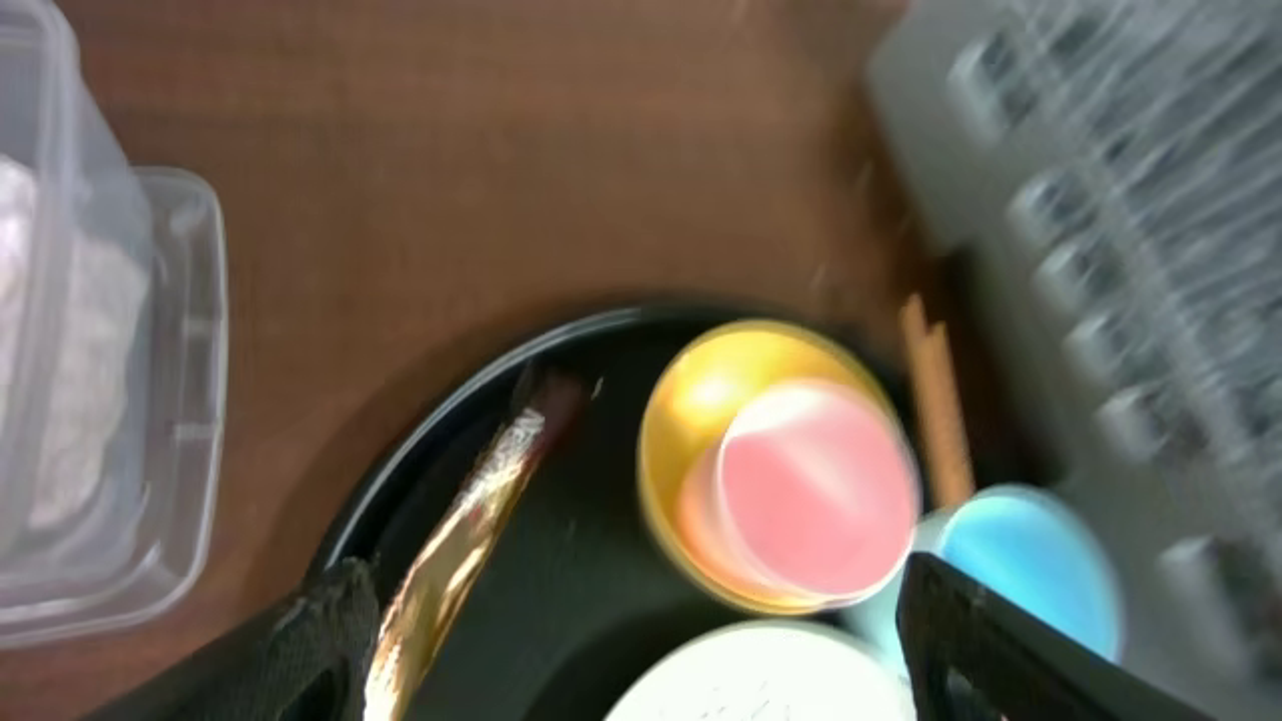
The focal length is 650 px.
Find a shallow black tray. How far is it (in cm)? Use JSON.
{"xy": [585, 607], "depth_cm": 28.0}
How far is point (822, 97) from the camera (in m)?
0.456
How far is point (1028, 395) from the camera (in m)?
0.374
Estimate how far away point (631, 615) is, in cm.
28.4
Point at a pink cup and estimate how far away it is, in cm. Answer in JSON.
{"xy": [798, 493], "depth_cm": 23.9}
